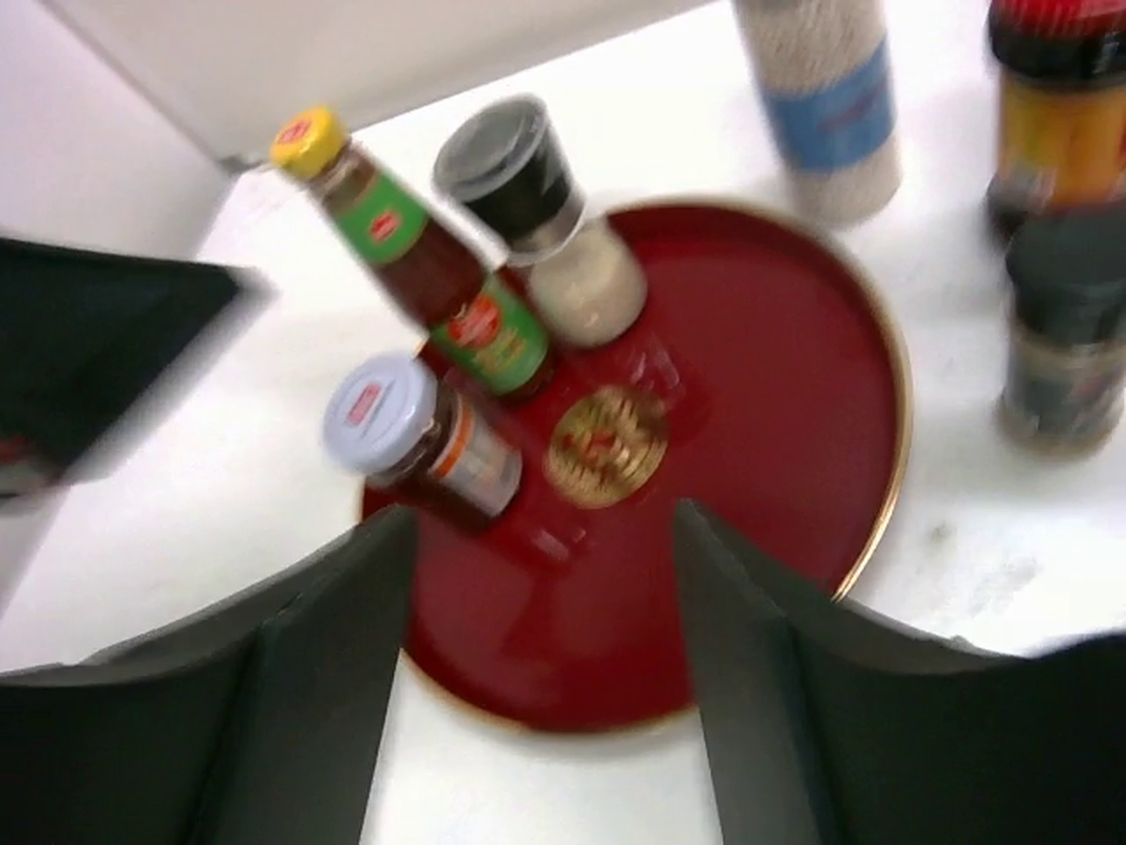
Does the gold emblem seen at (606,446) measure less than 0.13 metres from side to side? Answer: yes
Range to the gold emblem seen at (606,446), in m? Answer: 0.371
